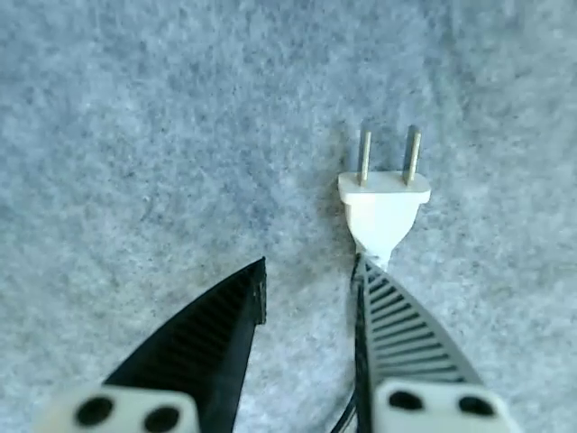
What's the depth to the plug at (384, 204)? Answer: 0.113 metres
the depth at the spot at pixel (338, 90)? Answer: 0.108 metres
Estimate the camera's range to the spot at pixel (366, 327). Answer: 0.096 metres
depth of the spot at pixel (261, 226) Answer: 0.126 metres
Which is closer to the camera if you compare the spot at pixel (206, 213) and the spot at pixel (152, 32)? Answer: the spot at pixel (152, 32)
